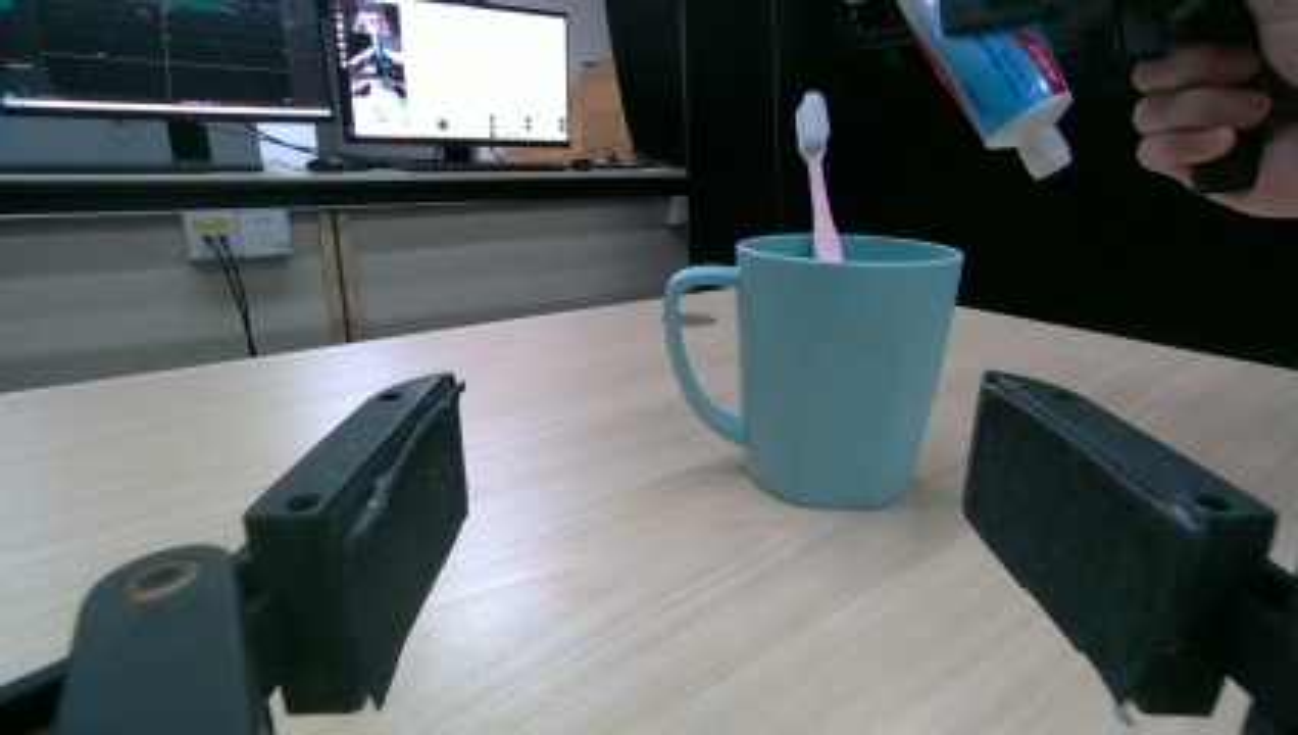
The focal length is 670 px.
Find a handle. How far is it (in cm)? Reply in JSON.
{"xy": [699, 277], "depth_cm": 27.0}
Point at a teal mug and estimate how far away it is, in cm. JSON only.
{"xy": [846, 323], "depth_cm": 23.5}
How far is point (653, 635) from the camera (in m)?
0.197
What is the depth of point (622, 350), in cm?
48.0
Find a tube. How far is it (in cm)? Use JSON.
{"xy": [999, 68], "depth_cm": 28.5}
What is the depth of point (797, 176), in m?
1.477
